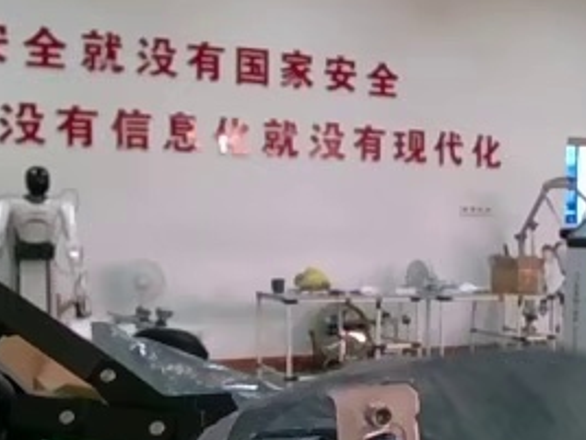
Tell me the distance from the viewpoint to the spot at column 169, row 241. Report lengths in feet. 23.1ft.
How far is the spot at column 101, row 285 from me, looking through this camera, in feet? 22.5ft.
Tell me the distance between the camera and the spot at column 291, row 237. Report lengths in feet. 24.3ft.
